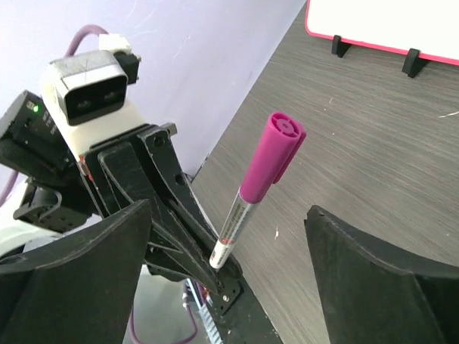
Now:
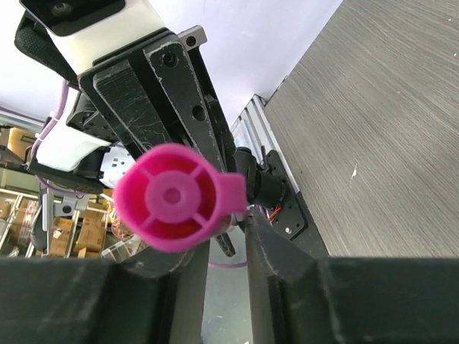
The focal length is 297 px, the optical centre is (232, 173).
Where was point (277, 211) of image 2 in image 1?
hidden
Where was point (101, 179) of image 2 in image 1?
hidden
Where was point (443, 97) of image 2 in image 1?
[332, 165]
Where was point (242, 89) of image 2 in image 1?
hidden
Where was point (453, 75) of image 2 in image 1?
[335, 148]
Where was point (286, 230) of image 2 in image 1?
[224, 298]
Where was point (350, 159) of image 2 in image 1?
[271, 222]
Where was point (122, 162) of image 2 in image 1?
hidden
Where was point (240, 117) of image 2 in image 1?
hidden
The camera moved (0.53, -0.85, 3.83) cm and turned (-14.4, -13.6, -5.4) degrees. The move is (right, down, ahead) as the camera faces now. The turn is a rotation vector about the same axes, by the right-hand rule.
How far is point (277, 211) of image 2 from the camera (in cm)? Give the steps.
Same point in image 1: hidden, so can't triangulate
Depth ≈ 54.0 cm
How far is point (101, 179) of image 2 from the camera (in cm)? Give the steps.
Same point in image 1: hidden, so can't triangulate
Depth ≈ 49.6 cm
